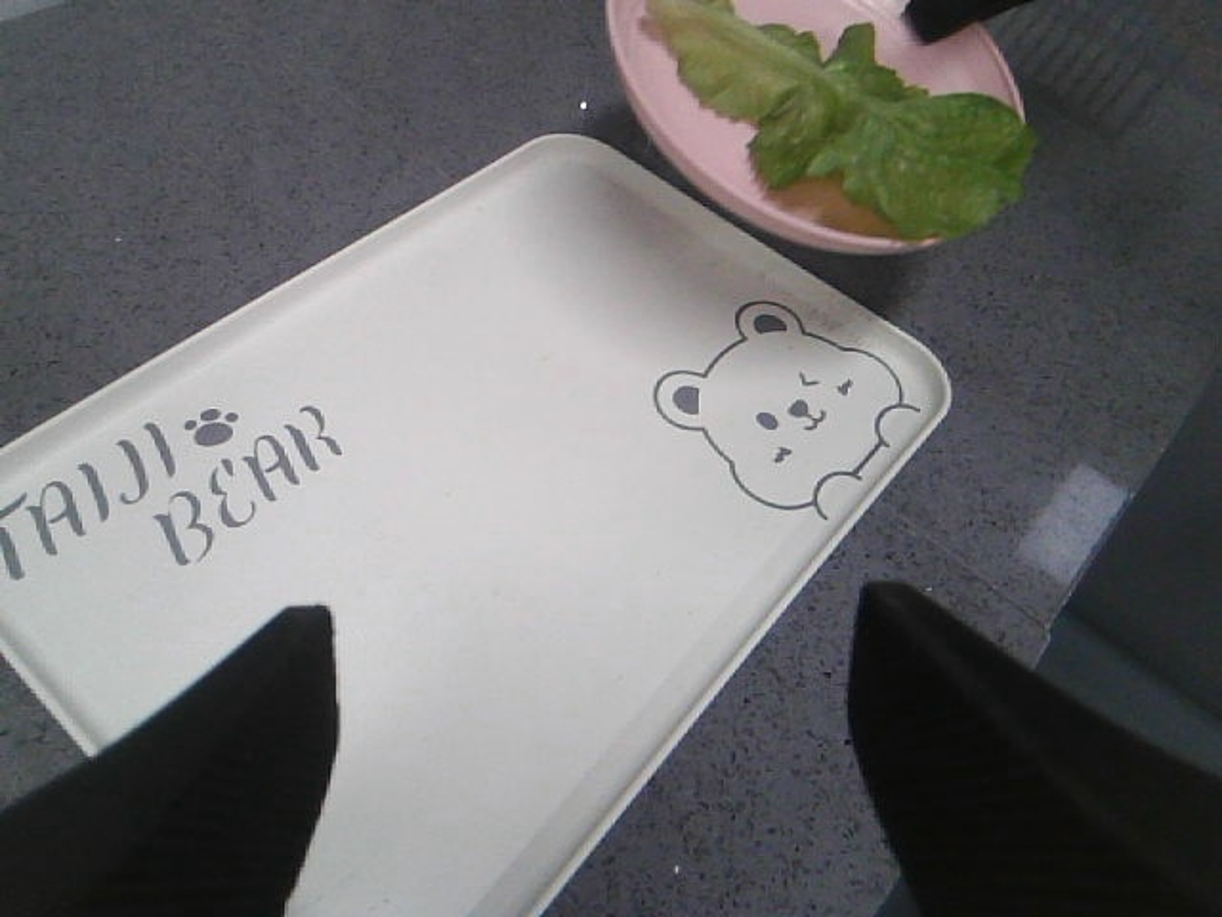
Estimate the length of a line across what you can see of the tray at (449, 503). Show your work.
True size ~ 26.4 cm
Opposite edges: (224, 321), (700, 707)
Apparent size = sqrt((700 - 224)**2 + (707 - 321)**2) = 613 px
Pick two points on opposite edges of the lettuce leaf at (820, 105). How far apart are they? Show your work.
True size ~ 17.4 cm
Opposite edges: (672, 50), (1019, 179)
Apparent size = sqrt((1019 - 672)**2 + (179 - 50)**2) = 370 px
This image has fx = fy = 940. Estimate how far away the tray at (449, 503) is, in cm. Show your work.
Distance = focal length * true size / apparent size = 940 * 26.4 / 613 = 40.5 cm
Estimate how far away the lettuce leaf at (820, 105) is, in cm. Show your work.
Distance = focal length * true size / apparent size = 940 * 17.4 / 370 = 44.2 cm
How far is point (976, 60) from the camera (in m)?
0.48
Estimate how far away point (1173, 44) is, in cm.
71.7
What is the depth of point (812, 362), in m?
0.47
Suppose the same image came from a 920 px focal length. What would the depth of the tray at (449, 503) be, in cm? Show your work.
Distance = focal length * true size / apparent size = 920 * 26.4 / 613 = 39.6 cm
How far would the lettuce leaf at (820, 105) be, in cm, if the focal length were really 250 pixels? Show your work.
Distance = focal length * true size / apparent size = 250 * 17.4 / 370 = 11.8 cm
